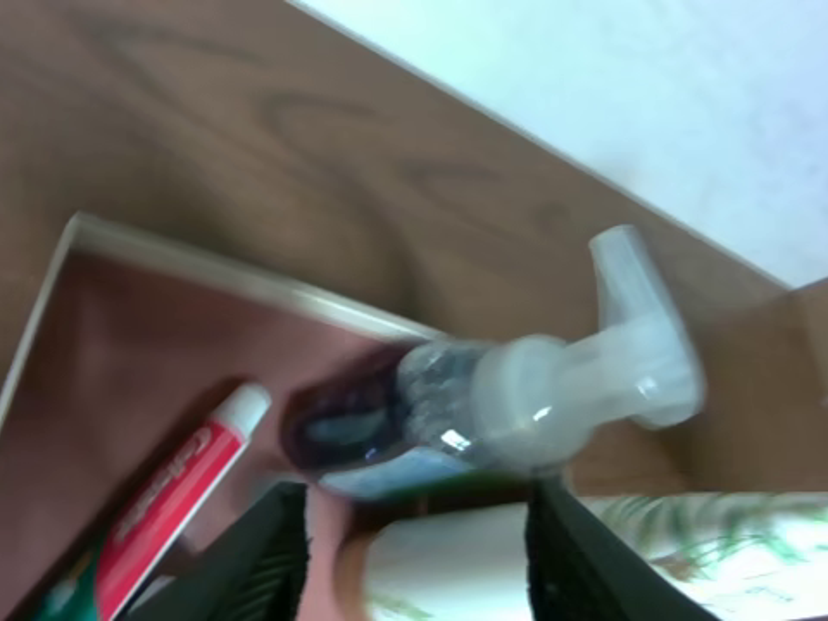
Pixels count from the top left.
> Need to align with the red-and-green toothpaste tube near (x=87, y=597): what's my horizontal and vertical correction?
A: left by 9.9 cm, then down by 8.5 cm
B: left by 9.9 cm, then up by 8.5 cm
C: right by 9.9 cm, then up by 8.5 cm
D: right by 9.9 cm, then down by 8.5 cm
A: left by 9.9 cm, then down by 8.5 cm
> Along the approach axis only, how far from the fingertips to the red-and-green toothpaste tube?
A: 3.2 cm
B: 4.6 cm
C: 2.2 cm
B: 4.6 cm
